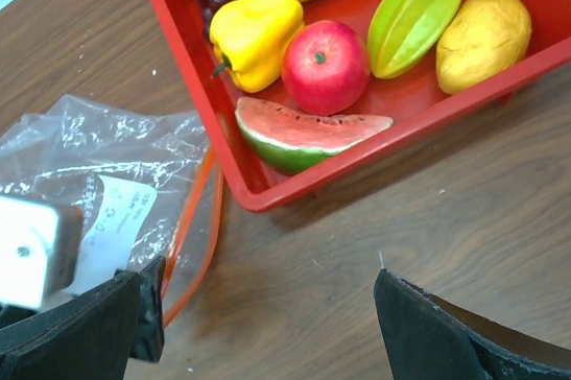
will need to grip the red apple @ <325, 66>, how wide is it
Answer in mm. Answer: 70 mm
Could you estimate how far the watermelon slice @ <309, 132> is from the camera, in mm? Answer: 366 mm
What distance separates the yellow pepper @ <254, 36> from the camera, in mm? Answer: 353 mm
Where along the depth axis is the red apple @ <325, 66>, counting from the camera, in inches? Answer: 13.0 in
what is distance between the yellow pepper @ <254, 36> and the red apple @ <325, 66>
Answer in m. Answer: 0.071 m
